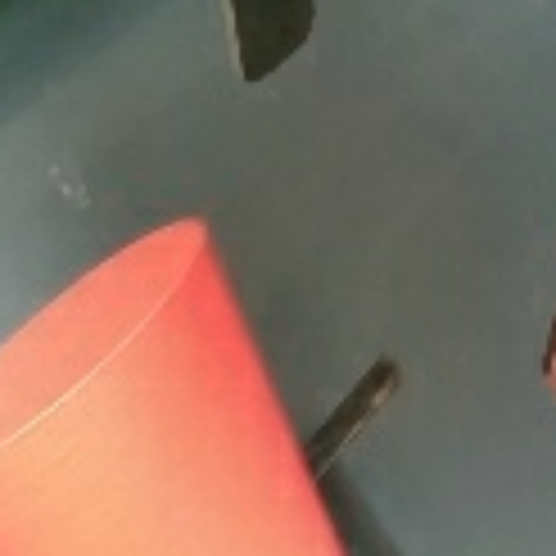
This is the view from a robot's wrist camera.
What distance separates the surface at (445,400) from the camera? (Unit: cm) Around 25 cm.
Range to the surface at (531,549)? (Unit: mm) That's 237 mm.
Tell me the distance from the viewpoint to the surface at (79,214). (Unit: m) About 0.24 m.
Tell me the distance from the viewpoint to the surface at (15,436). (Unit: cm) It's 10 cm away.
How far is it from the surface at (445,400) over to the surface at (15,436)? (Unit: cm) They're about 17 cm apart.
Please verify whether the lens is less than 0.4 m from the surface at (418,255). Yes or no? yes
